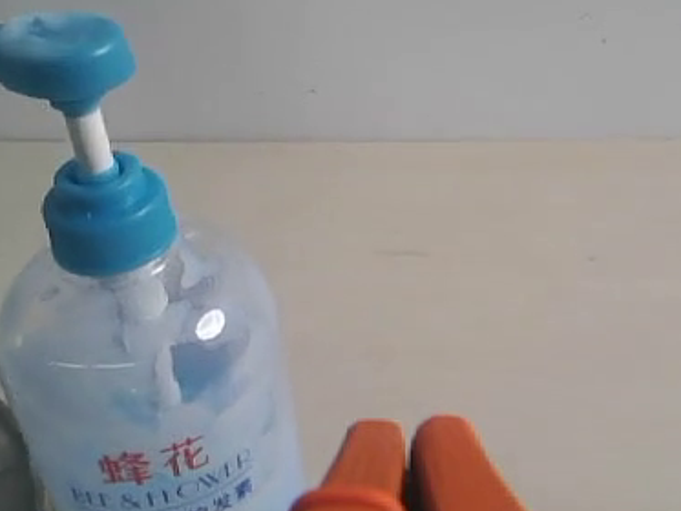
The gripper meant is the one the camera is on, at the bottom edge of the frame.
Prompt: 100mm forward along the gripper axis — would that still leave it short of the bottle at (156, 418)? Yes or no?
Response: Yes

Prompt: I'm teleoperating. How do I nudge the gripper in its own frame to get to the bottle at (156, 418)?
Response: Go 70mm to the left, 66mm down and 125mm forward.

